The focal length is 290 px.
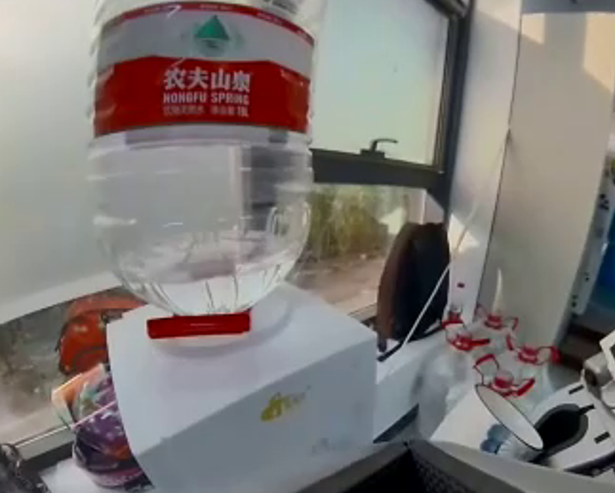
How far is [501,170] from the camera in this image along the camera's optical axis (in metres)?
1.051

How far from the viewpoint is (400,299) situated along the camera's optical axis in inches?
41.68

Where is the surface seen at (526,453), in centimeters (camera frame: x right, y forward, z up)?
(13.9, 12.3, -14.1)

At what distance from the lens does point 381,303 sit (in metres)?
1.134

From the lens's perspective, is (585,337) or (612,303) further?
(612,303)

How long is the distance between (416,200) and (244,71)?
1.302 m

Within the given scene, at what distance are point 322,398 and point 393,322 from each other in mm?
845

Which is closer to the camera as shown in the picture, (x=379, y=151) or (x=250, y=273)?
(x=250, y=273)

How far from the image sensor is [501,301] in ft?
3.559

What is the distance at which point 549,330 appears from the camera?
0.884 m

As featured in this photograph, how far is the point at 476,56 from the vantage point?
1.077 metres

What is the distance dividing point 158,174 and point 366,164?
91.6cm

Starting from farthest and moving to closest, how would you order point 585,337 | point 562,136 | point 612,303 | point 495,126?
point 612,303, point 585,337, point 495,126, point 562,136

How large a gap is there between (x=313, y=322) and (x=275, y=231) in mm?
140

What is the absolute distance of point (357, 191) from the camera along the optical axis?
1.180 metres

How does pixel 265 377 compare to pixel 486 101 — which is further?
pixel 486 101

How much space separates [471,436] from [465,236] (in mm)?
1255

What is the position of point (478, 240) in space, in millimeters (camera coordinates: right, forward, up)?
(774, 1165, 48)

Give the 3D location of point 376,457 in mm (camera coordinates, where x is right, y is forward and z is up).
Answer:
(19, 79, -71)

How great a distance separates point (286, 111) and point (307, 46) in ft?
0.243

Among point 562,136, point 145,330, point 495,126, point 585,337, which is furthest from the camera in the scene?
point 585,337

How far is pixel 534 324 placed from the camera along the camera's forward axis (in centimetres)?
94.5

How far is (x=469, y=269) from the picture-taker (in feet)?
3.973
